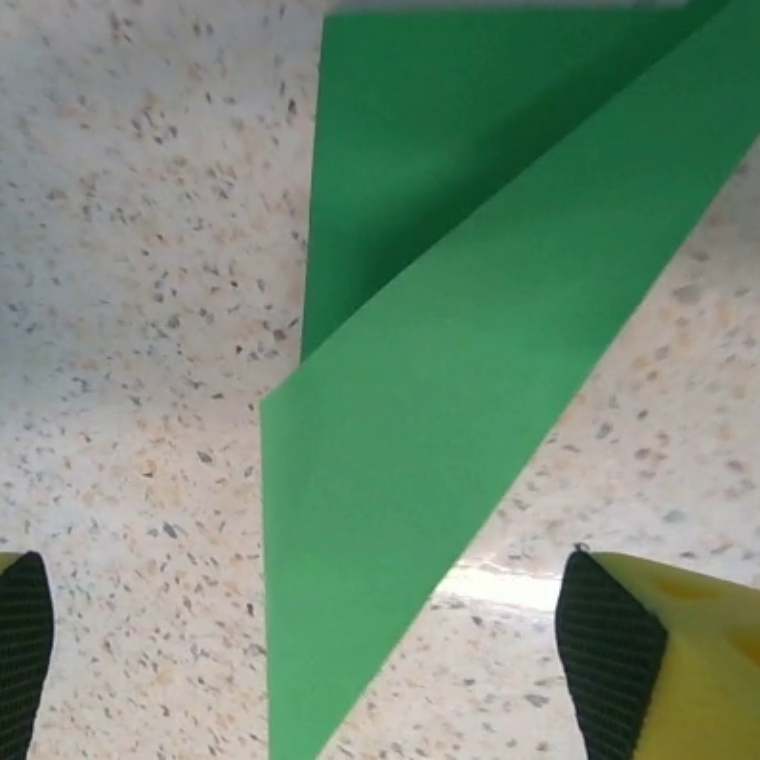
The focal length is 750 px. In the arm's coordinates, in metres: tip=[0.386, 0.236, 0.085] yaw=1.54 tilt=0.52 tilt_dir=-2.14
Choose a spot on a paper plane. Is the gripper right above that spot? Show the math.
Paper plane: at (482, 363)
Spot straight below the gripper: (425, 451)
Error right in the picture ≈ 0.009 m
Error up in the picture ≈ 0.017 m
Picture right, in the arm's axes = (cos(yaw), sin(yaw)) = (cos(1.54), sin(1.54)) = (0.031, 1.000)
Picture up, in the arm's axes = (-sin(yaw), cos(yaw)) = (-1.000, 0.031)
Move = error right × picture right + error up × picture up = 0.009 × (0.031, 1.000) + 0.017 × (-1.000, 0.031) = (-0.017, 0.010) m
Target = tip + move = (0.386, 0.236) + (-0.017, 0.010) = (0.369, 0.246) m
Length of the move = √((-0.017)² + 0.010²) = 0.01972 m
Lined up (within 0.02 m)? 0.01972 < 0.02, so yes
